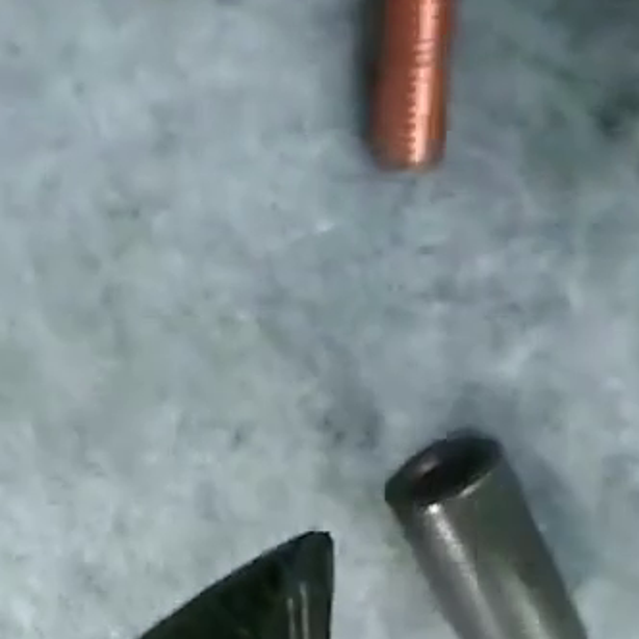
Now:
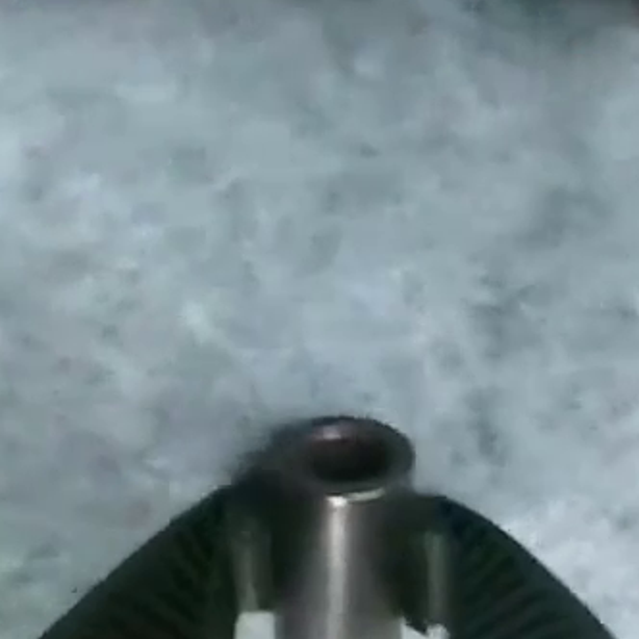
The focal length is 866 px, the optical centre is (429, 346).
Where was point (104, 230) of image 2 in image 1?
out of view
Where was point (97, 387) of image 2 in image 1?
out of view
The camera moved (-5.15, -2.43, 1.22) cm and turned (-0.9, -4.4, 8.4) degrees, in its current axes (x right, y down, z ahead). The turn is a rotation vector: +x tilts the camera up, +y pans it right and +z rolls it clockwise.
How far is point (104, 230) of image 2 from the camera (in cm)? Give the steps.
Same point in image 1: out of view, so can't triangulate
Depth by eye ≈ 10.1 cm
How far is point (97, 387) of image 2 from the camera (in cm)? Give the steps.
Same point in image 1: out of view, so can't triangulate
Depth by eye ≈ 11.1 cm
